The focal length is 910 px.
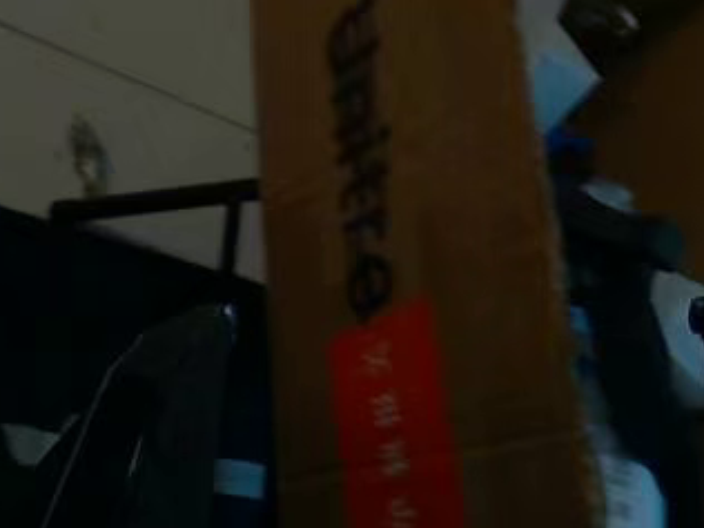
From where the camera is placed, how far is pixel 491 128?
0.34 meters

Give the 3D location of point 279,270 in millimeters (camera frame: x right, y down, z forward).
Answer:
(-36, 2, 447)

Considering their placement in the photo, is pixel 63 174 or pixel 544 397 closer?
pixel 544 397

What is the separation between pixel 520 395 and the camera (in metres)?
0.31

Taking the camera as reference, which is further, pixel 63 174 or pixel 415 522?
pixel 63 174

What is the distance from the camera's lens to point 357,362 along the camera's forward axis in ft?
1.27

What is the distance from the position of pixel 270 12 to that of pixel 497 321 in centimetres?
24.3

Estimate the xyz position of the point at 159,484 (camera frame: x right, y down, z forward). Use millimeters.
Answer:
(-17, 19, 80)

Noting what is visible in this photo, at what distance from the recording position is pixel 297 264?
0.43 metres

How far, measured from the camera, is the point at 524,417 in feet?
1.02

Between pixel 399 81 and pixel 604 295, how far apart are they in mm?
169

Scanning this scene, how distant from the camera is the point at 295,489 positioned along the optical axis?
417mm

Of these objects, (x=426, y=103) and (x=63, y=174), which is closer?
(x=426, y=103)

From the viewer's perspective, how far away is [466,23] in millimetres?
353

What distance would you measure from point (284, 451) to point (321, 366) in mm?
49

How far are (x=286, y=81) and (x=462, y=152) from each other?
14.6cm

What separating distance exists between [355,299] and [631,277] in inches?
6.39

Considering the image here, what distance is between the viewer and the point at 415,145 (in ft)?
1.22

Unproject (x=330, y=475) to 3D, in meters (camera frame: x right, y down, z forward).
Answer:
(-0.009, 0.091, 0.396)

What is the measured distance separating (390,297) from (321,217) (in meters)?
0.07

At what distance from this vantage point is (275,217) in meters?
0.45
